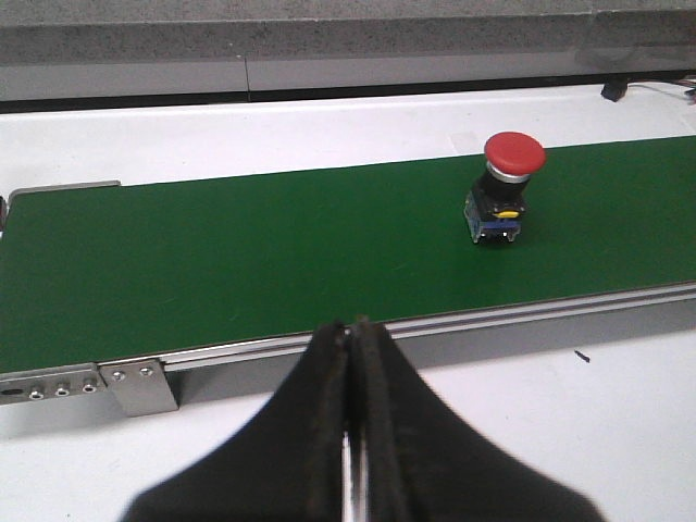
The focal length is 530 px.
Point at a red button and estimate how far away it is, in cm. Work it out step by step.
Pixel: (513, 152)
Edge pixels: (485, 153), (544, 153)
Size in pixels = 544 - 485 = 59 px
Actual size ≈ 3.5 cm
Distance = focal length * actual size / size in pixels = 530 * 3.5 / 59 = 31.4 cm
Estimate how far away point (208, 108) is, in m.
0.581
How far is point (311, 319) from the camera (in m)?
0.331
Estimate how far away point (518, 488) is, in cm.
6.2
